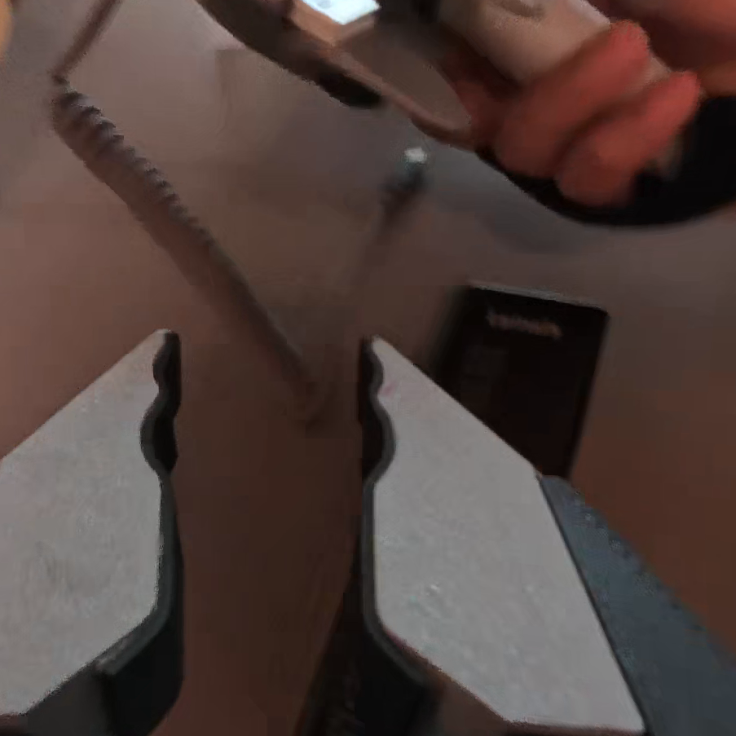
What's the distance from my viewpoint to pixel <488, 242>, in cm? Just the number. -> 28.5
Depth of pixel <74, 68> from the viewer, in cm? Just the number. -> 40.1
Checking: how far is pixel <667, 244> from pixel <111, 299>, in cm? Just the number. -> 23.4
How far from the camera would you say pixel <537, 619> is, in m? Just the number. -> 0.075
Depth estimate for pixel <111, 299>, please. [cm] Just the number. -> 29.5
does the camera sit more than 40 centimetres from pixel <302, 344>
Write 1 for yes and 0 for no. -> 0
